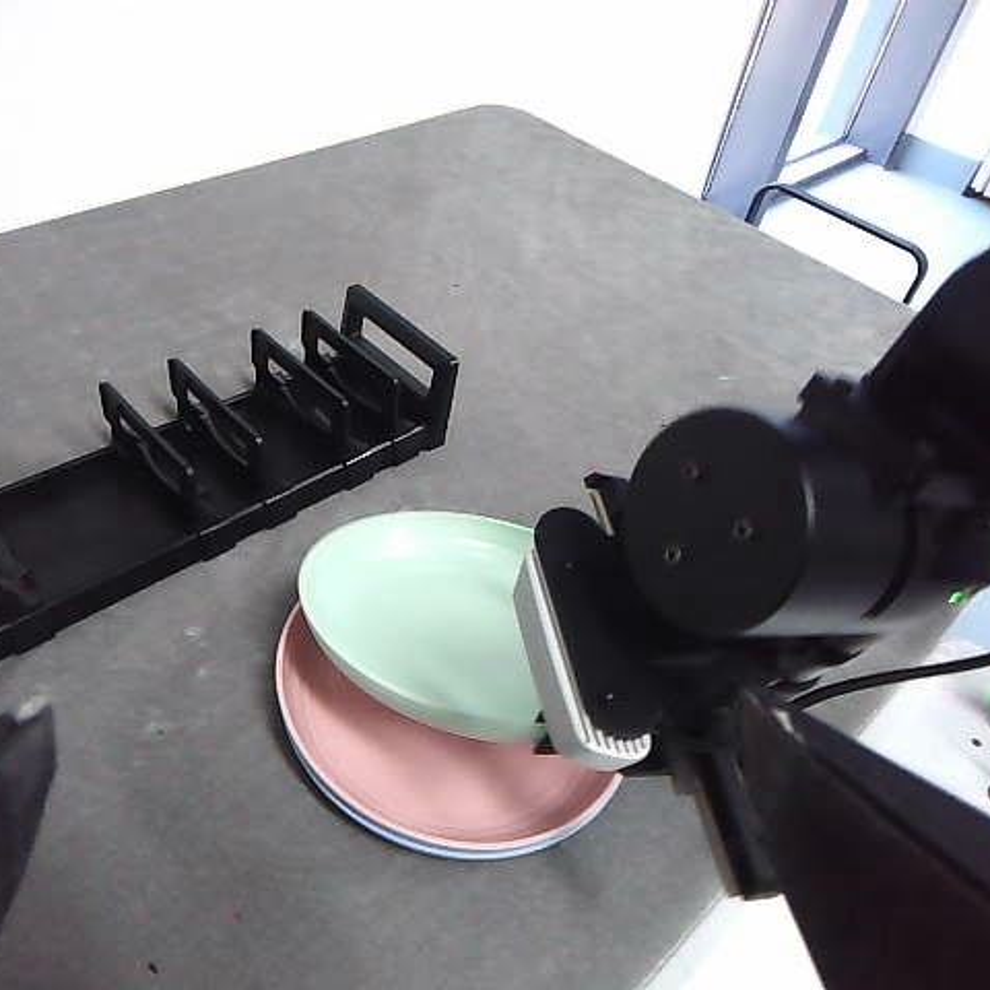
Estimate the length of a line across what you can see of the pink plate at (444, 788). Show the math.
True size ≈ 16.9 cm
Opposite edges: (278, 684), (567, 835)
Size in pixels = √((567 - 278)² + (835 - 684)²) = 326 px
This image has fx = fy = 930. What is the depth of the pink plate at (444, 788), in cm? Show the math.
Depth = focal length × true size / size in pixels = 930 × 16.9 / 326 = 48.2 cm
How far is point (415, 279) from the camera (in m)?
0.892
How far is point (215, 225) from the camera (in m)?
0.917
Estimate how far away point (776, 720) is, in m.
0.109
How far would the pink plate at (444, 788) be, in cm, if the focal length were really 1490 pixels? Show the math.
Depth = focal length × true size / size in pixels = 1490 × 16.9 / 326 = 77.2 cm
